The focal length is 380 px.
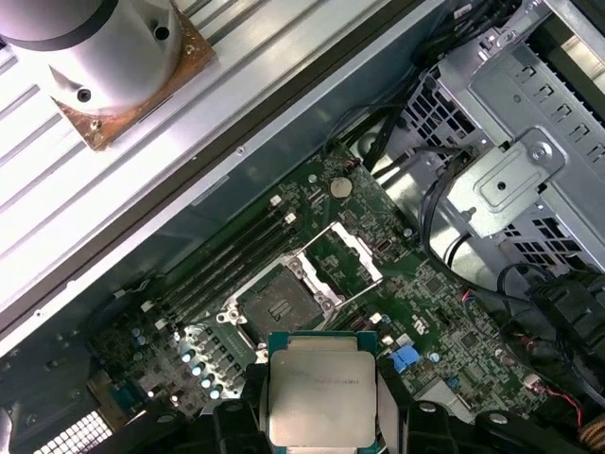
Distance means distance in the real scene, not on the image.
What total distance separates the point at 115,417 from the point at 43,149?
268 mm

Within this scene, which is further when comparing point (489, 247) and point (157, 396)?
point (489, 247)

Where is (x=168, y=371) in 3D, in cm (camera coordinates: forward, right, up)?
(33.8, -11.9, -12.7)

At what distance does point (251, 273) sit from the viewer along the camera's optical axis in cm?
34.4

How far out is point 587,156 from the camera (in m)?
0.264

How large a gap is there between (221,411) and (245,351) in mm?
242

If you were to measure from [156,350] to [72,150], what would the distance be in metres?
0.216

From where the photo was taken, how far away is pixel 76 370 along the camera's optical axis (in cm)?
27.8

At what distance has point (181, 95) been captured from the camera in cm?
37.8

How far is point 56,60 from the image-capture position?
281mm

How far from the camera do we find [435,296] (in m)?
0.341

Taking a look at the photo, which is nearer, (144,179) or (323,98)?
(323,98)

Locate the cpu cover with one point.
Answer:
(349,253)

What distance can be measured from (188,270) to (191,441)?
0.836 feet

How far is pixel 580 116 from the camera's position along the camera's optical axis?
26.5 centimetres

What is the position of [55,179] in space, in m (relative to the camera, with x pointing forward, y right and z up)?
(0.372, -0.245, 0.052)

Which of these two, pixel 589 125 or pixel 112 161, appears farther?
pixel 112 161

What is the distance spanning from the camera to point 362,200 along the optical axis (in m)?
0.348
